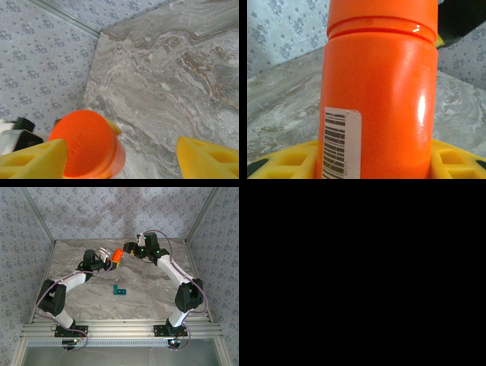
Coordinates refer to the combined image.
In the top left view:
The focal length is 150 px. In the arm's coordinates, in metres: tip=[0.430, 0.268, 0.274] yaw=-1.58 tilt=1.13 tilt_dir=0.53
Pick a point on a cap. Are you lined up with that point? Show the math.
Cap: pixel (84, 142)
Going straight down, the gripper lands at: (232, 151)
Gap right in the picture ≈ -0.028 m
Gap up in the picture ≈ 0.004 m
Picture right, in the arm's axes = (cos(yaw), sin(yaw)) = (cos(-1.58), sin(-1.58)) = (-0.009, -1.000)
Picture up, in the arm's axes = (-sin(yaw), cos(yaw)) = (1.000, -0.009)
Move = gap right × picture right + gap up × picture up = -0.028 × (-0.009, -1.000) + 0.004 × (1.000, -0.009) = (0.004, 0.028) m
Goal = tip + move = (0.430, 0.268) + (0.004, 0.028) = (0.434, 0.296) m
Distance to move = √(0.004² + 0.028²) = 0.028 m
Lined up (within 0.02 m)? 0.028 ≥ 0.02, so no
